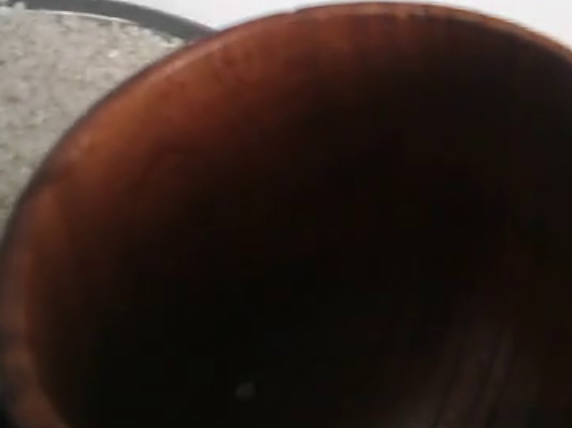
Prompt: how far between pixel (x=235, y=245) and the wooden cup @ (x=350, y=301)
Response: 0.9 inches

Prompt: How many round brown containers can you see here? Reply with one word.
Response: One

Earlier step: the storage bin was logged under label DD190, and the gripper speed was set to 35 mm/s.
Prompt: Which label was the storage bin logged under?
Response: Label DD190

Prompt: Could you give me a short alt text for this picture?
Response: A close-up view into a dark reddish-brown bowl, with a speckled grey surface behind it.

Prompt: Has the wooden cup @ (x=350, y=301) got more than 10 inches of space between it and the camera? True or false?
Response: false

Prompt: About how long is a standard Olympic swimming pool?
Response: A standard Olympic swimming pool is 50 metres long.

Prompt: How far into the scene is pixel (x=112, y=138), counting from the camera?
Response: 3.8 inches

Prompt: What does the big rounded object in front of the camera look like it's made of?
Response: It looks like it's made of dark, polished wood.

